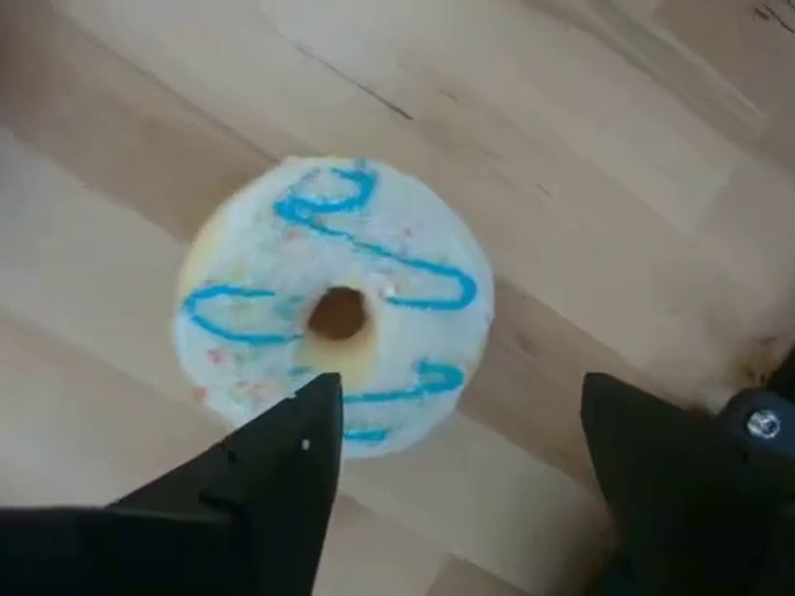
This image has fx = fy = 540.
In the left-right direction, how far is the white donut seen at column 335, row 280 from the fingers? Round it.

0.03 meters left.

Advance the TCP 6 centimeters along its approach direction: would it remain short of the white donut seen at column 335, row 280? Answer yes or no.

No.

